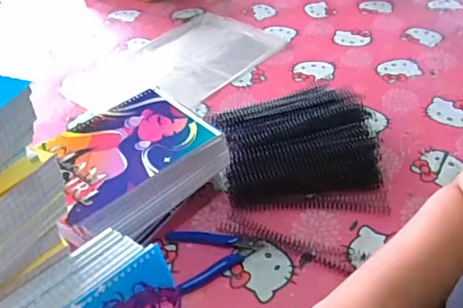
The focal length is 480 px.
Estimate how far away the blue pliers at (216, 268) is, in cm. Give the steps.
Opposite edges: (169, 242), (265, 243)
Actual size parallel to the image plane ≈ 11.8 cm
Size in the image = √((265 - 169)² + (243 - 242)²) = 96 px
Distance from the camera = focal length · actual size / size in the image = 480 · 11.8 / 96 = 59.0 cm
